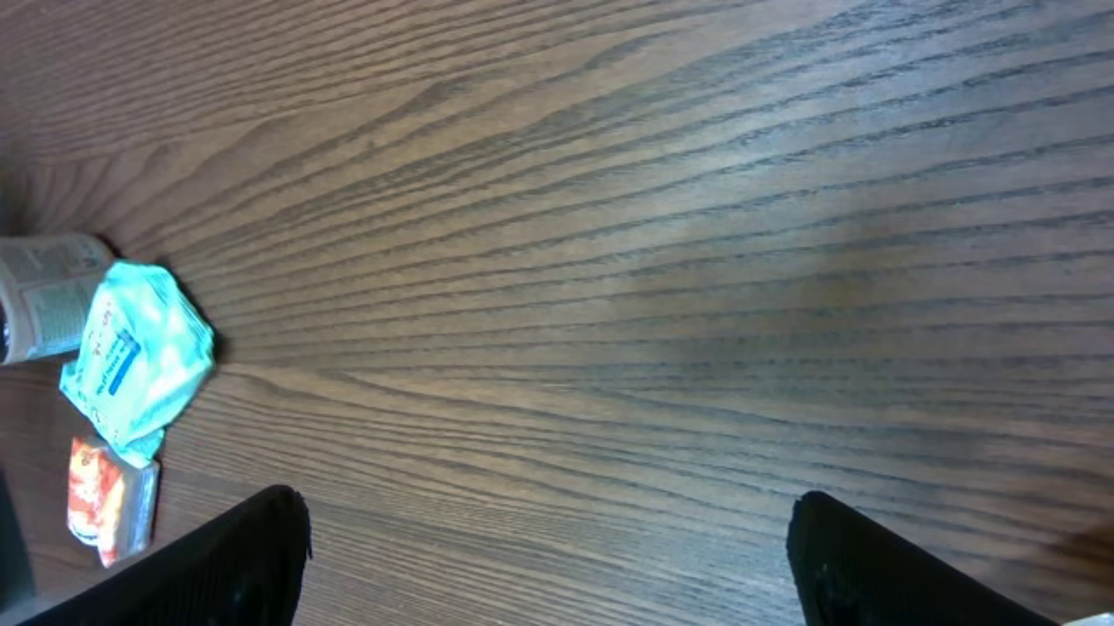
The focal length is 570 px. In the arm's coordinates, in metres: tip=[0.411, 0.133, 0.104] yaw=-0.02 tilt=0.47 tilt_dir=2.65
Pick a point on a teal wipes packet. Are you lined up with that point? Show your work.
Teal wipes packet: pixel (133, 379)
Going straight down, the gripper lands at: (685, 348)
Error right in the image ≈ -0.296 m
Error up in the image ≈ -0.051 m
Image right, in the arm's axes = (cos(yaw), sin(yaw)) = (cos(-0.02), sin(-0.02)) = (1.000, -0.020)
Image up, in the arm's axes = (-sin(yaw), cos(yaw)) = (0.020, 1.000)
Move = error right · image right + error up · image up = -0.296 · (1.000, -0.020) + (-0.051) · (0.020, 1.000) = (-0.297, -0.045) m
Goal = tip + move = (0.411, 0.133) + (-0.297, -0.045) = (0.114, 0.088) m
Distance to move = √((-0.297)² + (-0.045)²) = 0.300 m
Lined up (within 0.02 m)? 0.300 ≥ 0.02, so no
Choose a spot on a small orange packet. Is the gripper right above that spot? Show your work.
Small orange packet: pixel (110, 503)
Going straight down, the gripper lands at: (685, 348)
Error right in the image ≈ -0.339 m
Error up in the image ≈ -0.137 m
Image right, in the arm's axes = (cos(yaw), sin(yaw)) = (cos(-0.02), sin(-0.02)) = (1.000, -0.020)
Image up, in the arm's axes = (-sin(yaw), cos(yaw)) = (0.020, 1.000)
Move = error right · image right + error up · image up = -0.339 · (1.000, -0.020) + (-0.137) · (0.020, 1.000) = (-0.342, -0.130) m
Goal = tip + move = (0.411, 0.133) + (-0.342, -0.130) = (0.069, 0.003) m
Distance to move = √((-0.342)² + (-0.130)²) = 0.366 m
Lined up (within 0.02 m)? 0.366 ≥ 0.02, so no
